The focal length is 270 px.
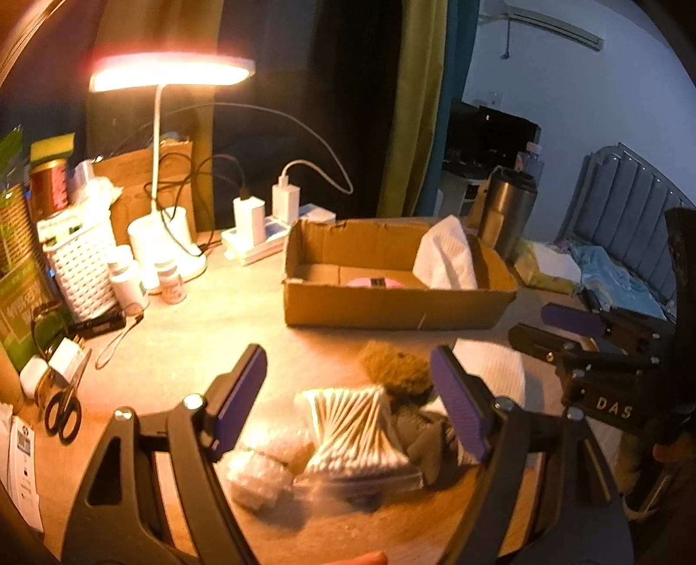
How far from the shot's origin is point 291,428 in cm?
16.5

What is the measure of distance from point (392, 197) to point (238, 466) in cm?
96.0

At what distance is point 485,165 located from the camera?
4.868 ft

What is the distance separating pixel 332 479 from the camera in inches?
5.53

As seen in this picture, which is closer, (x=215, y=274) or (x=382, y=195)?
(x=215, y=274)

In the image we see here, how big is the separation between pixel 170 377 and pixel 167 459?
8.3 cm

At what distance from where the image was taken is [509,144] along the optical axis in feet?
4.36

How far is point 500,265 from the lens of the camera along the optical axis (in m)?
0.30

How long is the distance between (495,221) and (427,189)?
2.328 ft

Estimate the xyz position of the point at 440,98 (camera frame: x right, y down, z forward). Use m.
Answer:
(0.364, -0.708, 0.801)

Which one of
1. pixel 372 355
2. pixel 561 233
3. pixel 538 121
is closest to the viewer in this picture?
pixel 372 355

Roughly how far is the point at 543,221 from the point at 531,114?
833 millimetres

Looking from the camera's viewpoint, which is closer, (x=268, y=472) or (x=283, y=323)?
(x=268, y=472)

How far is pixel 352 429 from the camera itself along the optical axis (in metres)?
0.17

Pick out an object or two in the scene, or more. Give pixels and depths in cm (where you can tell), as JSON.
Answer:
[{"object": "grey cloth", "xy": [429, 439], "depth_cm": 16.1}, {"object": "cardboard box", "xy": [392, 309], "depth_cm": 25.6}, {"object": "brown sponge", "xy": [398, 370], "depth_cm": 20.1}, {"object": "lit desk lamp", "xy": [170, 74]}]

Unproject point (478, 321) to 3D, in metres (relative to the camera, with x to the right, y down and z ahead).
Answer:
(0.157, 0.047, 0.285)

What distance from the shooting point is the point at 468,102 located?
1473mm

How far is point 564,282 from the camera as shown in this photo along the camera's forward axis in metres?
0.35
